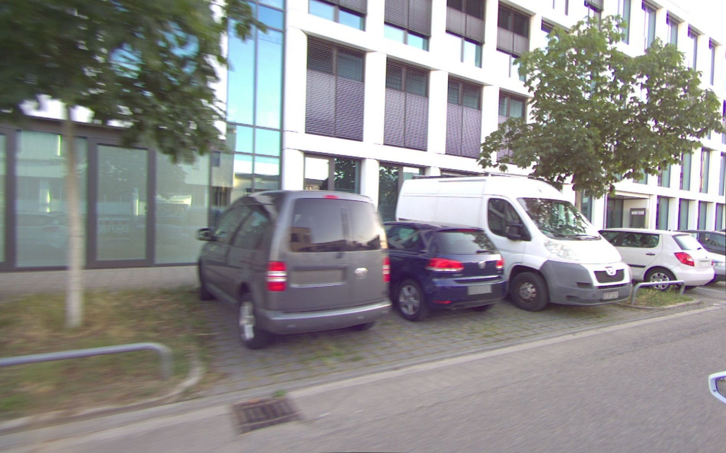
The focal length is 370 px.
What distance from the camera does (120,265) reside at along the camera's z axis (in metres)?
9.08

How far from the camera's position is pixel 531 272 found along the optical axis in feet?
21.6

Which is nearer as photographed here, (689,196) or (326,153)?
(326,153)

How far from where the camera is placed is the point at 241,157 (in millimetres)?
10592

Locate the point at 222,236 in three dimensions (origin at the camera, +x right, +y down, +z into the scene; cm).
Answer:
(-233, 12, 607)

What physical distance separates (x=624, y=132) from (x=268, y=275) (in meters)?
8.15

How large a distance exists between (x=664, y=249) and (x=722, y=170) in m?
26.2

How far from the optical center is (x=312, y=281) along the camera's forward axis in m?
3.97

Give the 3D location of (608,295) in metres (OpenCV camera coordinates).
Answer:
(4.16, 1.09, 6.38)

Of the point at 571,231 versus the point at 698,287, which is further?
the point at 698,287

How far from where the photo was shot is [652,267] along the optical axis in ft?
30.4

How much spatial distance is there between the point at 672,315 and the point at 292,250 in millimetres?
6810

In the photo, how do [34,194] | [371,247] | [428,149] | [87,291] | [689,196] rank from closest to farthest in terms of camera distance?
1. [371,247]
2. [87,291]
3. [428,149]
4. [689,196]
5. [34,194]

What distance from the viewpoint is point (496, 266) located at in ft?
20.7

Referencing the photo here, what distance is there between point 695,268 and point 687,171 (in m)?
20.9

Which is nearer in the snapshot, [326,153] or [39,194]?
[326,153]

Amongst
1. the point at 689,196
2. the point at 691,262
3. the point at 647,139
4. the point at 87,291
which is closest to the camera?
the point at 87,291

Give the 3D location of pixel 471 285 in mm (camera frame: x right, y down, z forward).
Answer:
(1544, 793, 5437)

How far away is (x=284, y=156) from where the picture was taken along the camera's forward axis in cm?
1088

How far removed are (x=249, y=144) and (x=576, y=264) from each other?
28.4 ft

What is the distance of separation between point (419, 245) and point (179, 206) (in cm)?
721

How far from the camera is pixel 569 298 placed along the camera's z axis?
6226 millimetres

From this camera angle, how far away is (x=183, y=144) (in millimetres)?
4593
